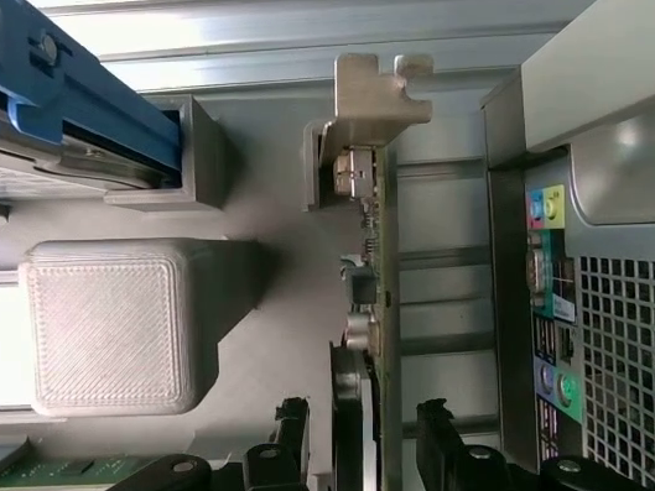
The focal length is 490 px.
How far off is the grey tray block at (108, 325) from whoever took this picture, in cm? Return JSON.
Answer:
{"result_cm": 7.6}
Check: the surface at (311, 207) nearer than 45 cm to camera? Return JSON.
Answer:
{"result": true}
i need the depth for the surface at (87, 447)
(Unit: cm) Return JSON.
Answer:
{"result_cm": 21.7}
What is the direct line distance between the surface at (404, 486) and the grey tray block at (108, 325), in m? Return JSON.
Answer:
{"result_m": 0.193}
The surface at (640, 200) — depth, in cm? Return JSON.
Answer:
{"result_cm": 13.1}
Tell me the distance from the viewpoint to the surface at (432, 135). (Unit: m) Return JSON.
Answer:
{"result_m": 0.221}
